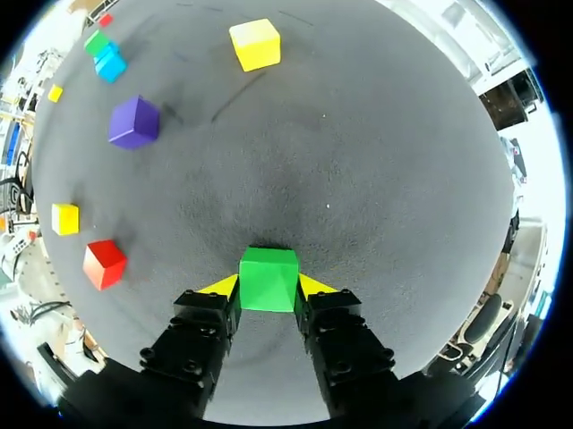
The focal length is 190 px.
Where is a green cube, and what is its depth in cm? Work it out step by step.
Location: (267, 280)
Opposite edges: (238, 277), (298, 282)
Apparent size = √((298 − 238)² + (282 − 277)²) = 60 px
Physical size ≈ 3.0 cm
Distance = focal length × physical size / apparent size = 190 × 3.0 / 60 = 9.5 cm
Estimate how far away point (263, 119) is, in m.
0.12
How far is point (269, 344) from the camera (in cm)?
12.3
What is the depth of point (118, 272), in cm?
12.0
